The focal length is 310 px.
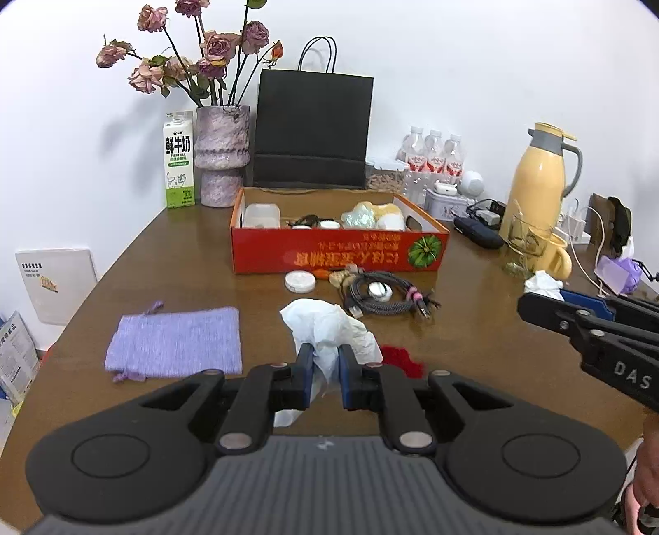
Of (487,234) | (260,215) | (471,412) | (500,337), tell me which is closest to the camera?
(471,412)

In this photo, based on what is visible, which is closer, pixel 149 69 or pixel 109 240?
pixel 149 69

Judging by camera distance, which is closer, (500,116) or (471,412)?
(471,412)

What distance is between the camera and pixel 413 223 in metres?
0.57

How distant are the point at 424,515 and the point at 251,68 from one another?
81.9 cm

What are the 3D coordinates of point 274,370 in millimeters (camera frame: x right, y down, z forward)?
(-18, 31, 98)

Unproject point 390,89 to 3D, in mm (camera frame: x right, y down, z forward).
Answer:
(167, -489, 685)

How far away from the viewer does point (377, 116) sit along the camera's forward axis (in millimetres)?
724

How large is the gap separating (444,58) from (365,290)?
28.04 inches

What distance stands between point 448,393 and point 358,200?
1.930 feet

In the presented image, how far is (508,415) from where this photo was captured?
0.203ft

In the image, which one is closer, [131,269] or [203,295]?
[203,295]

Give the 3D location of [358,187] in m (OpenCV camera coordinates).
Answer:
(0.076, -0.210, 0.702)

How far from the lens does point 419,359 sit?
0.31m

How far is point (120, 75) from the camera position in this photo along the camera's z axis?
556 mm

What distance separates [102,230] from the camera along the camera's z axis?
762 millimetres

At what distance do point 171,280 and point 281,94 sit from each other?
458 millimetres

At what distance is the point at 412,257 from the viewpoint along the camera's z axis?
0.46 meters

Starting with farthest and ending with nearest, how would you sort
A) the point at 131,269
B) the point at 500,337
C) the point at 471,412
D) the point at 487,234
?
1. the point at 487,234
2. the point at 131,269
3. the point at 500,337
4. the point at 471,412

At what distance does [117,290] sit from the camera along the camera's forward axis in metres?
0.36

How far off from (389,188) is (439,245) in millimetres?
312

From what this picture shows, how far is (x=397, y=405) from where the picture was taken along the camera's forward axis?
0.07m

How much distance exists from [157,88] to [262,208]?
49.1 cm
